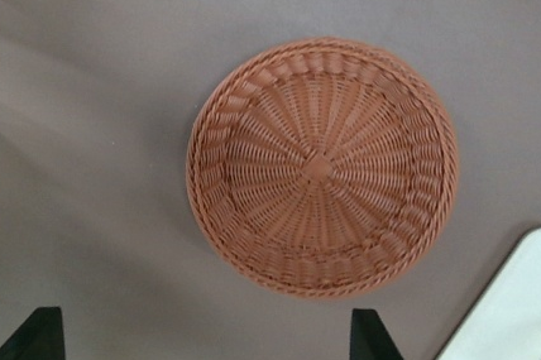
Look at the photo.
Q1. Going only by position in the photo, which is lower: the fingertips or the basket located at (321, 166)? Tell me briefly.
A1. The fingertips are lower in the photo.

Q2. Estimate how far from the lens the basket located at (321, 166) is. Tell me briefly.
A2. Approximately 57.3 centimetres.

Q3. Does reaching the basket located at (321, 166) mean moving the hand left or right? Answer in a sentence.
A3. It's right for the basket located at (321, 166).

